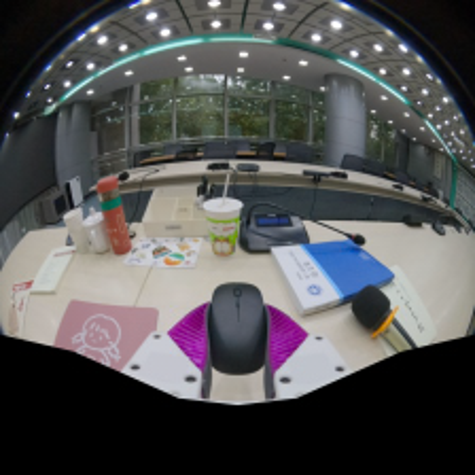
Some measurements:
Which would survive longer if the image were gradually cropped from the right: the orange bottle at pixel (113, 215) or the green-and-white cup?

the orange bottle

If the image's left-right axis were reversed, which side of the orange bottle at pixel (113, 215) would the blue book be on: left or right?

left

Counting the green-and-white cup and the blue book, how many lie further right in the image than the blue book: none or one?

none

